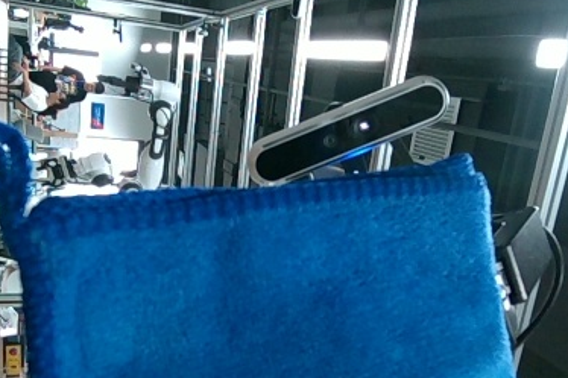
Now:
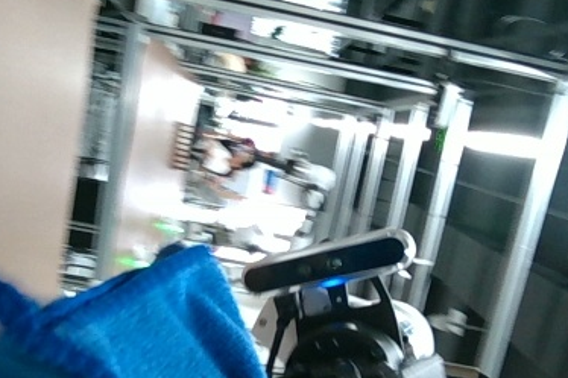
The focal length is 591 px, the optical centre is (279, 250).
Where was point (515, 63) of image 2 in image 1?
out of view
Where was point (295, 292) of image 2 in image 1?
moved
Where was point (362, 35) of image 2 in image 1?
out of view
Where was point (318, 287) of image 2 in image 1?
moved
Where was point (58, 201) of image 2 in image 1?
out of view
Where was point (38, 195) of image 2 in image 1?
out of view
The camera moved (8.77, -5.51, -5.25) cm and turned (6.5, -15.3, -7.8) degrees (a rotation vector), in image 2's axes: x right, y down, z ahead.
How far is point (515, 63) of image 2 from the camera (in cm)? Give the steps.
Match in image 1: out of view, so can't triangulate
Estimated depth ≈ 133.5 cm
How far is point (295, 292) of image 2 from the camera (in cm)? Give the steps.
Match in image 1: it moved, so can't triangulate
Estimated depth ≈ 35.0 cm
